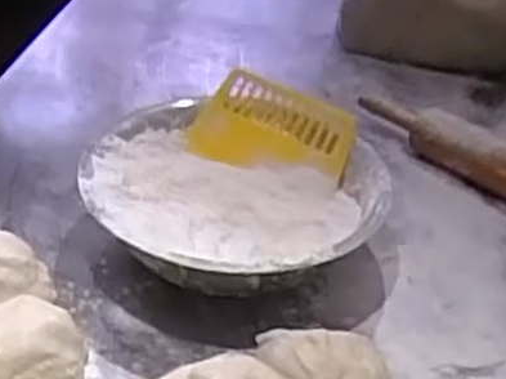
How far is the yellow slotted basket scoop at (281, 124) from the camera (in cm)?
96.1
